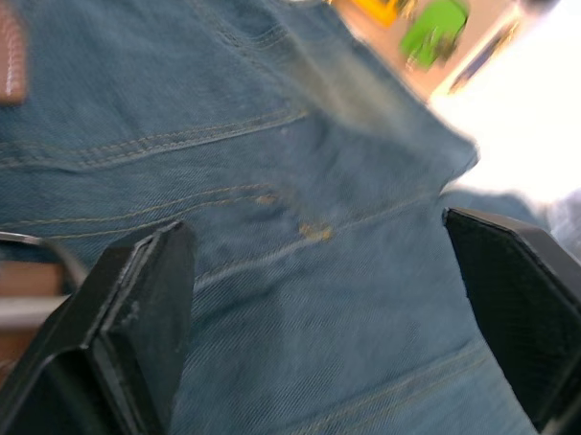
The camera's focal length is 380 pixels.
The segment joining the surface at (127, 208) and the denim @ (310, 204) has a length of 10.1 cm.
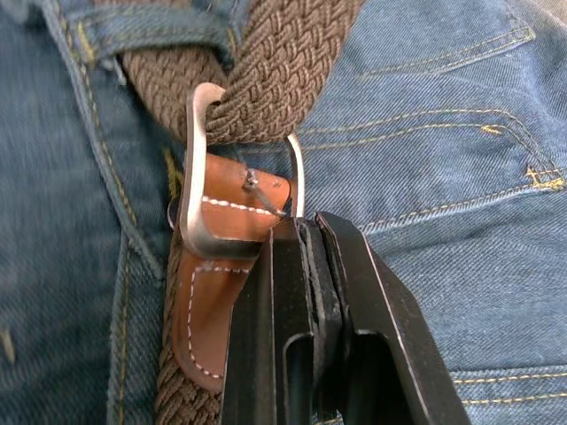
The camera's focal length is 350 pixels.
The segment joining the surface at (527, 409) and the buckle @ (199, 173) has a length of 11.2 cm.
